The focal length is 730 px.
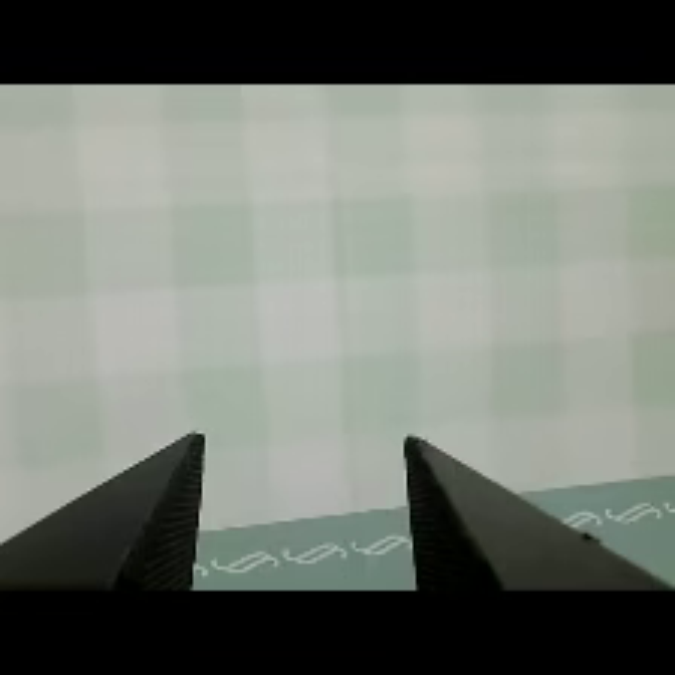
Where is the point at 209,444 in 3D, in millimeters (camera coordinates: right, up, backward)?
(-51, -46, -351)

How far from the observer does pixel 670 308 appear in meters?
0.390

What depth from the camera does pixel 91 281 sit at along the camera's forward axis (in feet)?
1.106

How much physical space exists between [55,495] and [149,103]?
0.189m

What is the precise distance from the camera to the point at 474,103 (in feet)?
1.192

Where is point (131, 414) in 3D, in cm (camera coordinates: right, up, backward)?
(-8.7, -3.1, -34.4)

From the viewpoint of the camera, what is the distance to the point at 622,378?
38.8cm

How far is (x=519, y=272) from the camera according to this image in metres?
0.374

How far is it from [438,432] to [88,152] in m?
0.217

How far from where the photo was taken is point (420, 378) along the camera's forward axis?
1.207ft

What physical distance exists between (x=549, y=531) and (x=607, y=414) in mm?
332

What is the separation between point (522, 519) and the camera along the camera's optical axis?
0.281 ft

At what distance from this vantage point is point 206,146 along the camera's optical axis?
342 mm

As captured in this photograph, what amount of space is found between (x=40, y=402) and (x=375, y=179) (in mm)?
192

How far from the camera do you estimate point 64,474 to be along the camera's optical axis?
0.340m

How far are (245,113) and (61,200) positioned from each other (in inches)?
3.74

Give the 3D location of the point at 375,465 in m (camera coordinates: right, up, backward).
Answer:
(0.031, -0.059, -0.367)

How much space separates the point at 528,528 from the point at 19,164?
309mm
